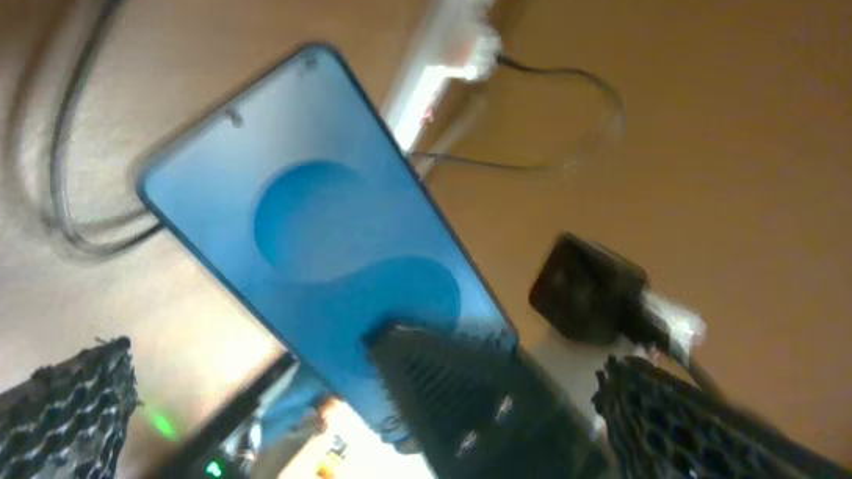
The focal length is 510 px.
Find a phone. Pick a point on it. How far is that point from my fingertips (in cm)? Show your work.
Where the fingertips would meet: at (372, 378), depth: about 9.5 cm
Phone: at (284, 188), depth: about 16.5 cm
Ahead = object depth - fingertip depth = 16.5 - 9.5 = 7.0 cm
Right of the fingertips: about -2.9 cm
Down from the fingertips: about -3.7 cm
Distance = sqrt(ahead^2 + right^2 + down^2) = sqrt(7.0^2 + (-2.9)^2 + (-3.7)^2) = 8.4 cm
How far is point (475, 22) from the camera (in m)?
0.451
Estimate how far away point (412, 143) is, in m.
0.540
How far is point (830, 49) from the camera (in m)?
0.657
